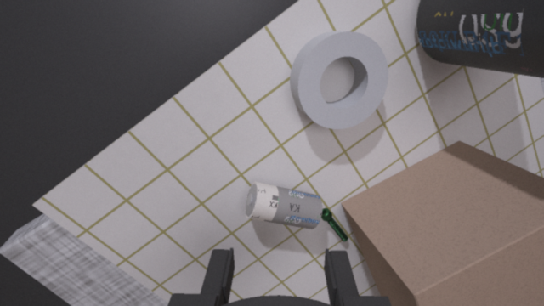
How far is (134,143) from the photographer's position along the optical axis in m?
0.195

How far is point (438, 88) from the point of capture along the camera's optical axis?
22.7 cm

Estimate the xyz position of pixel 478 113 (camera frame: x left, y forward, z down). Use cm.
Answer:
(-16.5, 24.3, -3.2)

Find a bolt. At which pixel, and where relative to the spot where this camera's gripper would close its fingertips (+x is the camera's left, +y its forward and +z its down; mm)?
(333, 223), offset (-46, 81, 1)

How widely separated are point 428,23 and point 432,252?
5.45 inches

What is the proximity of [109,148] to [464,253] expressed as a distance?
219 mm

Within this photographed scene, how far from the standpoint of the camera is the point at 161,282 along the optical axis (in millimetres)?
240

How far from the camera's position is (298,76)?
18.2 cm

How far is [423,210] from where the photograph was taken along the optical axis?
20.5cm

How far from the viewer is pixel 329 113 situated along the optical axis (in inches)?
7.66

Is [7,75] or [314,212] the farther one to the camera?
[7,75]

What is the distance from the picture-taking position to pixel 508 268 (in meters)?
0.170

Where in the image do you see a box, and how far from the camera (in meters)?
[454,231], 0.182 meters

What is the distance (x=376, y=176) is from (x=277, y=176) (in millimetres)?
83

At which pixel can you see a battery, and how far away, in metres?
(283, 206), 0.207 metres

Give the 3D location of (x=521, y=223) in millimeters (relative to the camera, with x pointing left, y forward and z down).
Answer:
(-138, 169, 39)

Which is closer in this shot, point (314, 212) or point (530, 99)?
point (314, 212)

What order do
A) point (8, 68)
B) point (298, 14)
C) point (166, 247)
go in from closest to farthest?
1. point (298, 14)
2. point (166, 247)
3. point (8, 68)

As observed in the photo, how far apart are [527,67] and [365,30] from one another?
0.295 feet

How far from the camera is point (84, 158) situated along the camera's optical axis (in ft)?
3.010
